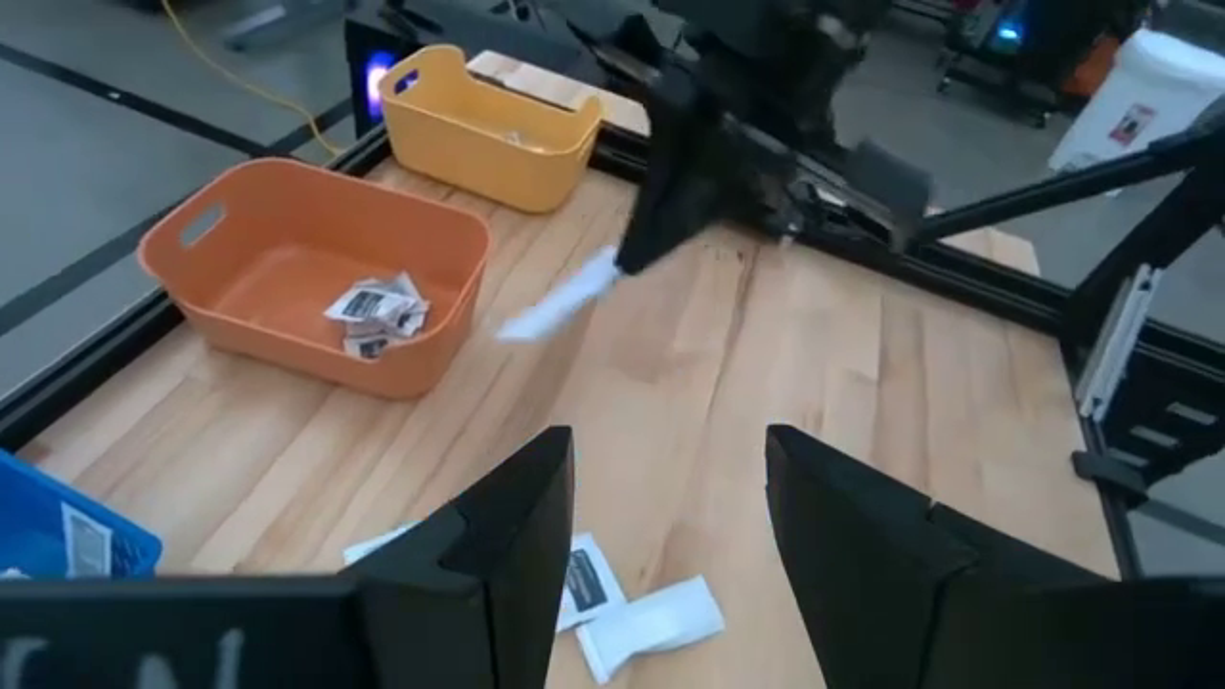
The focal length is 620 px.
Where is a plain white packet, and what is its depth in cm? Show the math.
Location: (661, 622)
Opposite edges: (586, 656), (712, 600)
Span in the image = sqrt((712 - 586)^2 + (656 - 600)^2) = 138 px
Real span ≈ 8.5 cm
Depth = focal length * real span / span in the image = 620 * 8.5 / 138 = 38.2 cm
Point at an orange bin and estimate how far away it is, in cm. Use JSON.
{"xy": [312, 230], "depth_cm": 50.2}
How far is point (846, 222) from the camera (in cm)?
67.3
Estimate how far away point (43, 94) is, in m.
1.875
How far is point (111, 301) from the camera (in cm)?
143.9
